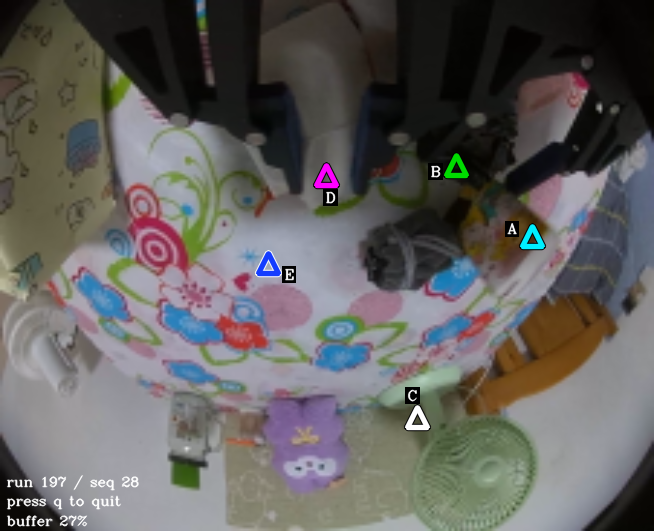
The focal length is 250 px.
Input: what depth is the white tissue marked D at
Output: ~11.3 centimeters.
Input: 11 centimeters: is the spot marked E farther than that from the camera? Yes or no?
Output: Yes.
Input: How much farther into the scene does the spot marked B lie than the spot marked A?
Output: ~2.0 centimeters.
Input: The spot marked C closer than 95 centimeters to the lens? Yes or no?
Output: Yes.
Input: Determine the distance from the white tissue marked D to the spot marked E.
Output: ~8.7 centimeters.
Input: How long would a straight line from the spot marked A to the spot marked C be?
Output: ~53.6 centimeters.
